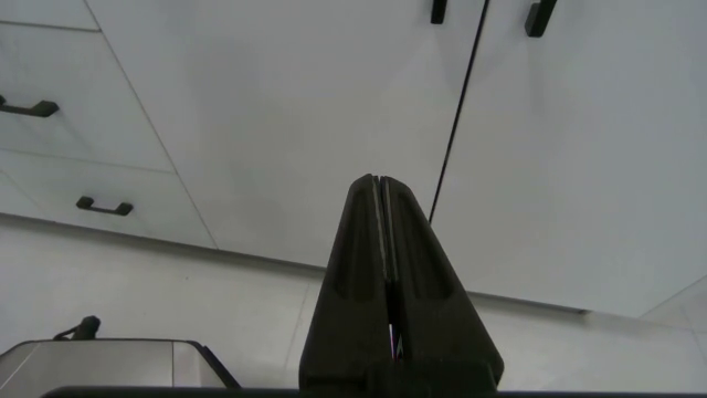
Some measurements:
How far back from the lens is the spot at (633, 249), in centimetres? Roughly 50.8 centimetres
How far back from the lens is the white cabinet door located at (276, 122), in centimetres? Roughly 45.8 centimetres
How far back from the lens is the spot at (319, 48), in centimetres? Roughly 37.5 centimetres
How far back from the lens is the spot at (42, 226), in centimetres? Roughly 90.9 centimetres
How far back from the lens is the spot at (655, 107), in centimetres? Roughly 35.9 centimetres
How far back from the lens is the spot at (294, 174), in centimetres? Roughly 52.9 centimetres
